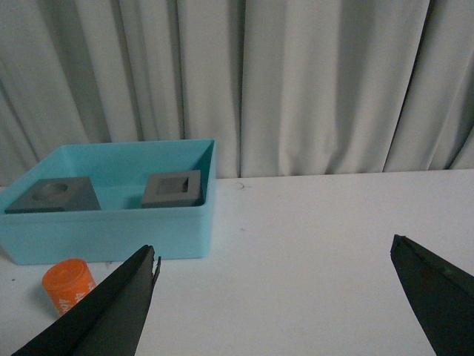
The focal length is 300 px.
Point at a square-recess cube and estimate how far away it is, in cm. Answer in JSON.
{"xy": [176, 188], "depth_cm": 48.3}
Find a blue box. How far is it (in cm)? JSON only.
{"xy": [37, 233], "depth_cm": 41.5}
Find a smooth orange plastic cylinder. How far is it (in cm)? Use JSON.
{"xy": [68, 281], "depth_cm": 31.8}
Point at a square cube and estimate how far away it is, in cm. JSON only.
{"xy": [52, 194], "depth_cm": 49.4}
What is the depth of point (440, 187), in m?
0.610
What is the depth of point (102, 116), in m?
0.594
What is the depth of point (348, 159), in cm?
64.4
